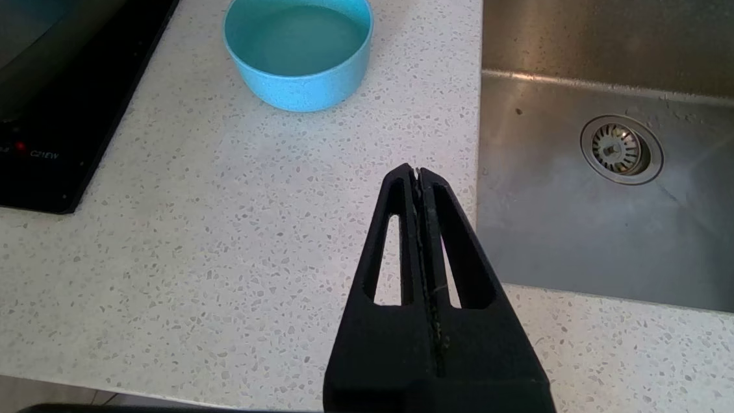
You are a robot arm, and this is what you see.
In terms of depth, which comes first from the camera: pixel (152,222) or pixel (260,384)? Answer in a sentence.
That's pixel (260,384).

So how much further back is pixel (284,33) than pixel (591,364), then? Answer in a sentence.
I'd say 10.0 centimeters.

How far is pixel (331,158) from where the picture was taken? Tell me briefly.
Roughly 32.9 centimeters from the viewpoint.

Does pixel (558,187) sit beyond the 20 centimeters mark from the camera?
Yes

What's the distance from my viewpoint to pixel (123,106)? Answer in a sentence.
Its depth is about 34.4 centimeters.

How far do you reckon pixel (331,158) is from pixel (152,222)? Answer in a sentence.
It comes to 13.8 centimeters.

